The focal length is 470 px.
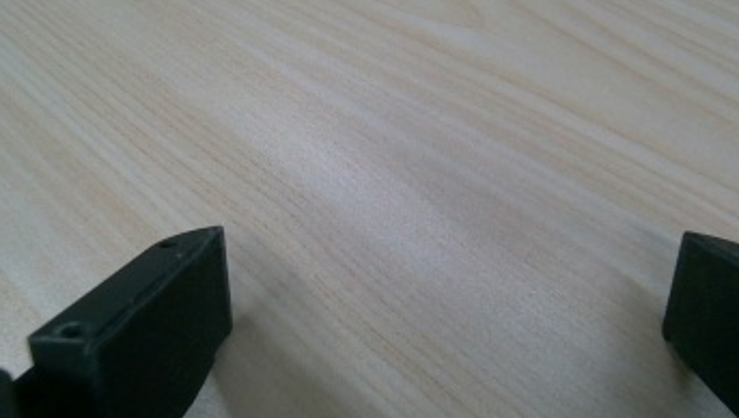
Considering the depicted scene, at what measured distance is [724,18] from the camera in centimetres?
13.6

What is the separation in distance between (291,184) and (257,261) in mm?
21

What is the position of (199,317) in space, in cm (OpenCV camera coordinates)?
(-2.7, 1.7, 7.6)

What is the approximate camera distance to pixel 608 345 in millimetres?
95

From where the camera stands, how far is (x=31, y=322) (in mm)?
105

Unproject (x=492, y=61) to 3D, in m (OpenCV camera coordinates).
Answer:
(0.035, -0.042, 0.133)

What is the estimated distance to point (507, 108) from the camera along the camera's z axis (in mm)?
124

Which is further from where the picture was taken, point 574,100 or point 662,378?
point 574,100

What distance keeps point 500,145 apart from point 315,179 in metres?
0.05

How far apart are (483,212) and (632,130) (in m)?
0.05

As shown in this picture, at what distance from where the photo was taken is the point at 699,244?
7.4cm

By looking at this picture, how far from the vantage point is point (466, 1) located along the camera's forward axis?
0.476 feet

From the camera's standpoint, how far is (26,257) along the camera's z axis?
4.41 inches

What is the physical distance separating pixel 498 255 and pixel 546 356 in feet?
0.08

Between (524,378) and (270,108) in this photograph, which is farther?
(270,108)

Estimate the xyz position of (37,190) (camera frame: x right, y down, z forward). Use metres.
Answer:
(-0.082, -0.005, 0.121)

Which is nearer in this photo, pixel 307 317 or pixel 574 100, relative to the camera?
pixel 307 317

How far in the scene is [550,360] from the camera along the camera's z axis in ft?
0.31

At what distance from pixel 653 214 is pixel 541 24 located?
6.7 cm

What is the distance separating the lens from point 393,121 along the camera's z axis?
0.409 ft
